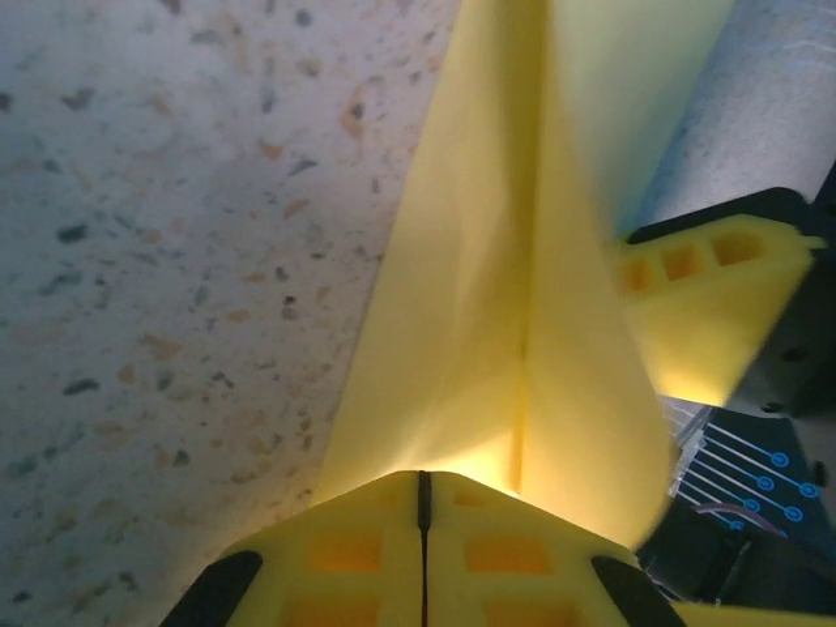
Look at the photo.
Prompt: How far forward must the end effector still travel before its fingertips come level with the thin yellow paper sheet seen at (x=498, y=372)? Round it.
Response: 3 cm.

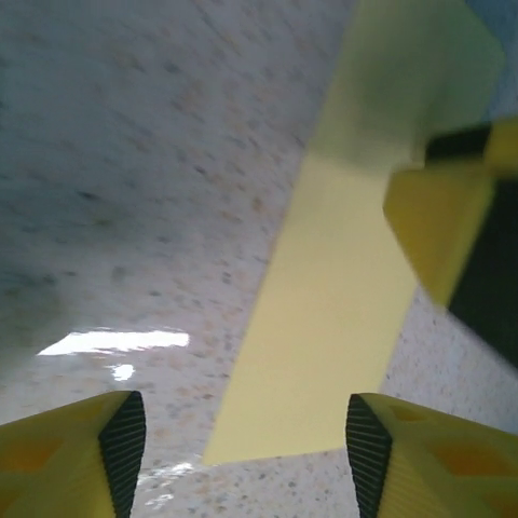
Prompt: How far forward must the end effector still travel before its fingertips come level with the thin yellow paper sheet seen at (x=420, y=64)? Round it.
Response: 11 cm.

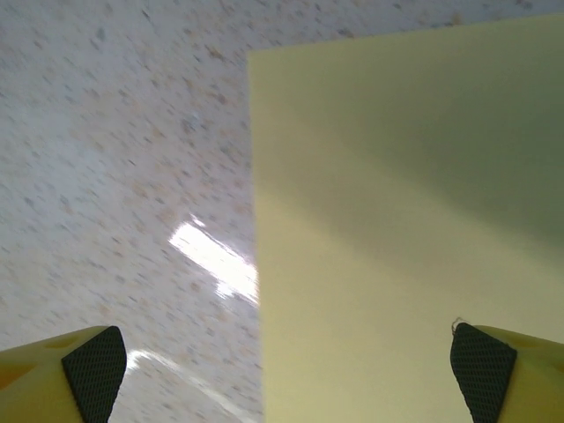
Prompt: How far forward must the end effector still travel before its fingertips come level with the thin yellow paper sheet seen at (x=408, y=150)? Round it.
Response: 6 cm.

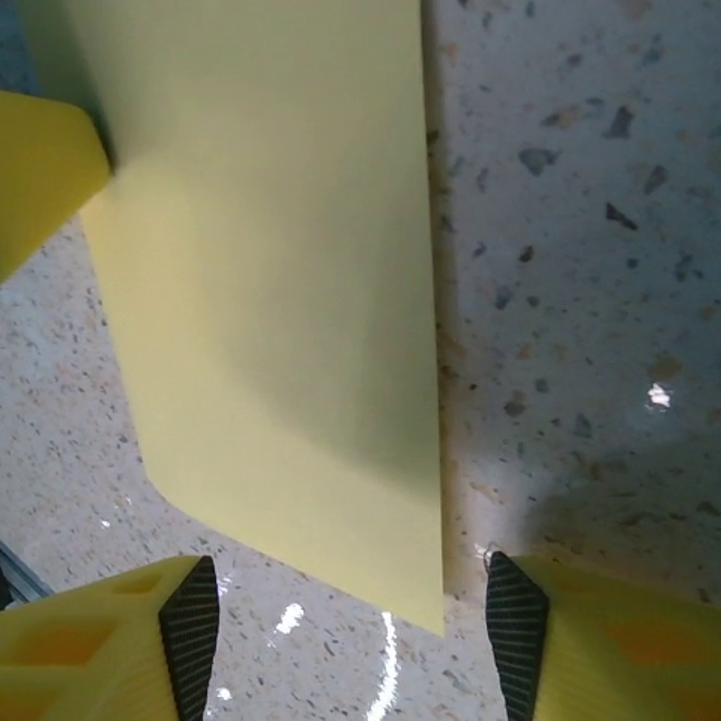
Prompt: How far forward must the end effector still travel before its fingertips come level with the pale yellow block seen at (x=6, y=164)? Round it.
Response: 4 cm.

